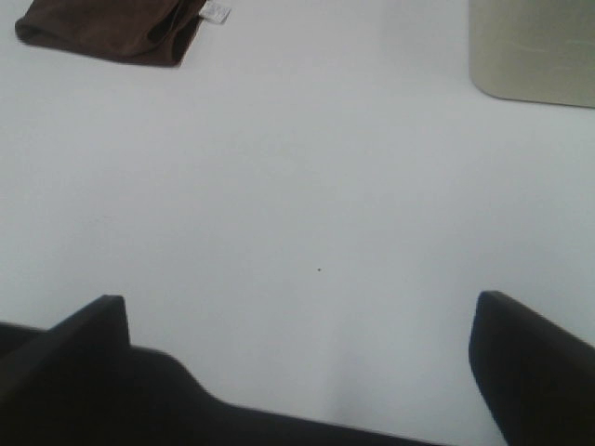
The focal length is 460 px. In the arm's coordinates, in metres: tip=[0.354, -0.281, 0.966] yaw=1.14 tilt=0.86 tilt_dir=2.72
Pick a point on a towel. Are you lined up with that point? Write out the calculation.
Towel: at (115, 27)
Going straight down, the gripper lands at: (289, 408)
Offset right in the image ≈ -0.174 m
Offset up in the image ≈ 0.348 m
Image right, in the arm's axes = (cos(yaw), sin(yaw)) = (cos(1.14), sin(1.14)) = (0.418, 0.909)
Image up, in the arm's axes = (-sin(yaw), cos(yaw)) = (-0.909, 0.418)
Move = offset right * image right + offset up * image up = -0.174 * (0.418, 0.909) + 0.348 * (-0.909, 0.418) = (-0.389, -0.013) m
Target = tip + move = (0.354, -0.281) + (-0.389, -0.013) = (-0.035, -0.294) m
Length of the move = sqrt((-0.389)^2 + (-0.013)^2) = 0.389 m
Lined up (within 0.02 m)? 0.389 >= 0.02, so no
